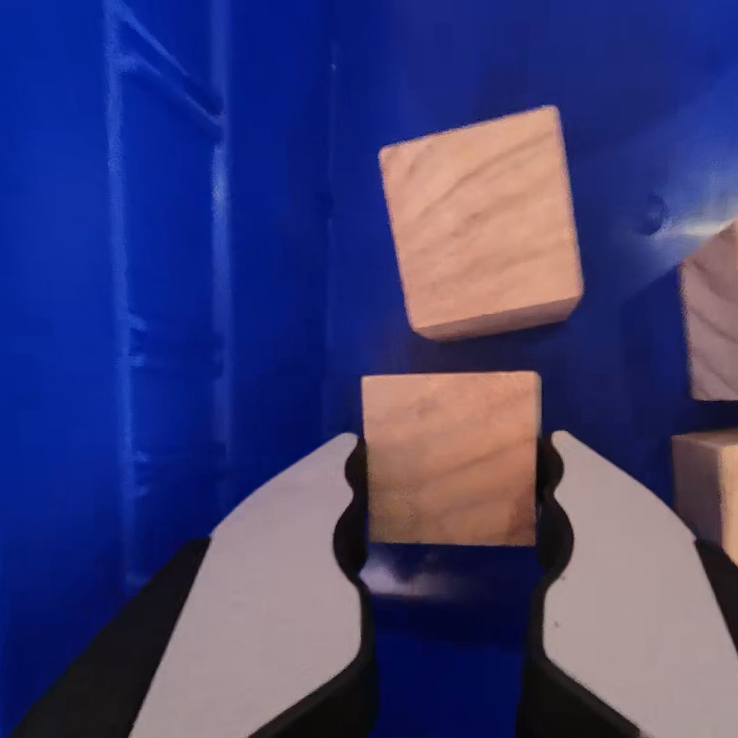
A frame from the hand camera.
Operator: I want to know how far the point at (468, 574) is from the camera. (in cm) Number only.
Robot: 15.7
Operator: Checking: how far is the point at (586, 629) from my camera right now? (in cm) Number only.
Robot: 6.5
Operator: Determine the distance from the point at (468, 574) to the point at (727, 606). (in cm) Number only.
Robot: 9.9
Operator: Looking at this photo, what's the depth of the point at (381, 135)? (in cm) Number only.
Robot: 17.3
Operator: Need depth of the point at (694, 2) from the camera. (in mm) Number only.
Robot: 152
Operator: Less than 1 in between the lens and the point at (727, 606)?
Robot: No.
